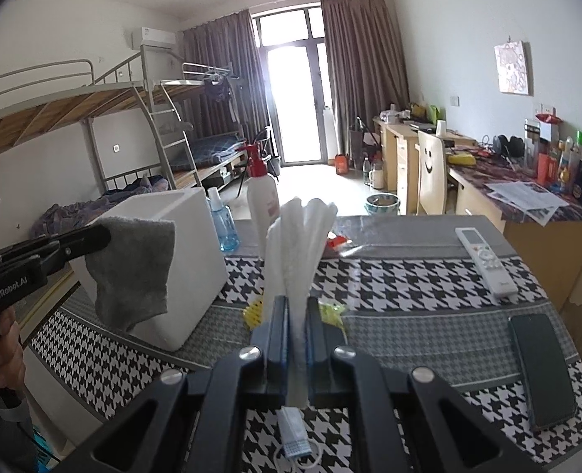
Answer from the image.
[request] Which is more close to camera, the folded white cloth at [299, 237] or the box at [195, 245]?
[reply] the folded white cloth
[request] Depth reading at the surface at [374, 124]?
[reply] 311.0 centimeters
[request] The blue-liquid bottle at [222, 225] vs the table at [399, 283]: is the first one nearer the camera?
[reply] no
